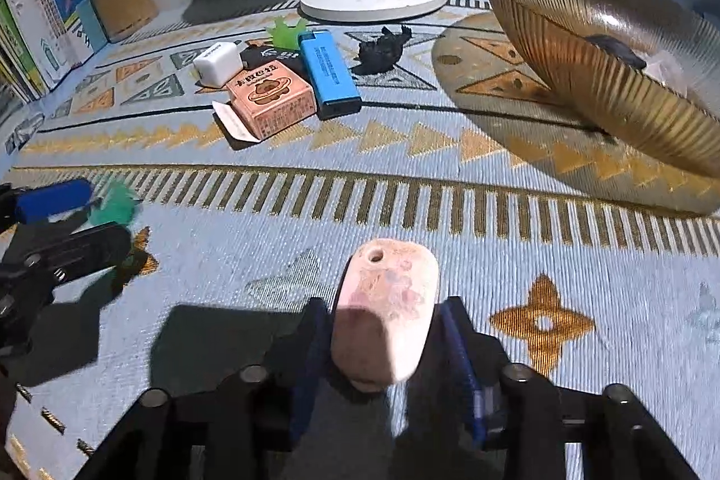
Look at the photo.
The pink eraser located at (x=388, y=290) measures 0.033 m across.
From the viewpoint of this photo, the pink eraser located at (x=388, y=290) is 0.120 m away.
